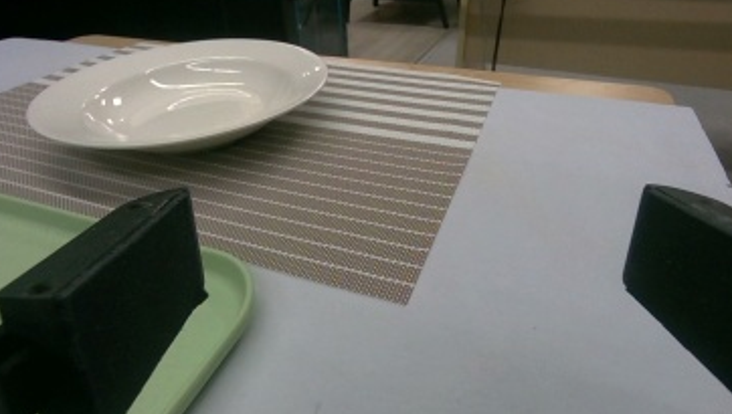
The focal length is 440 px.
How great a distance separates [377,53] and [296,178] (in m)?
2.650

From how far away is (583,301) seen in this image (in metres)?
0.193

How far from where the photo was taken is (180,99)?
1.273 feet

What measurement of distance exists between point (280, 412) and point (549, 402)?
99 millimetres

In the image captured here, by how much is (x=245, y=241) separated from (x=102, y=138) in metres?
0.148

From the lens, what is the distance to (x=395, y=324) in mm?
191

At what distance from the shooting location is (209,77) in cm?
40.5

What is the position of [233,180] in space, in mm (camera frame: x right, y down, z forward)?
(-86, -17, 291)

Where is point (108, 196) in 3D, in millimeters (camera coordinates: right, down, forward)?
(-161, -6, 280)

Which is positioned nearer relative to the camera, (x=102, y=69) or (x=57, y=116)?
(x=57, y=116)

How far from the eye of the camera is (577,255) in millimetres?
218

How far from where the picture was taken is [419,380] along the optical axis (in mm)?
168

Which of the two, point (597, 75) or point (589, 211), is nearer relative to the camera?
point (589, 211)

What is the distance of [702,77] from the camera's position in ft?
4.293

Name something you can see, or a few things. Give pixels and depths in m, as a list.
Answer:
- plate (176, 91): 0.395 m

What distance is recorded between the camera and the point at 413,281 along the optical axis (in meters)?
0.210

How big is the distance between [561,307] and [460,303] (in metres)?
0.045
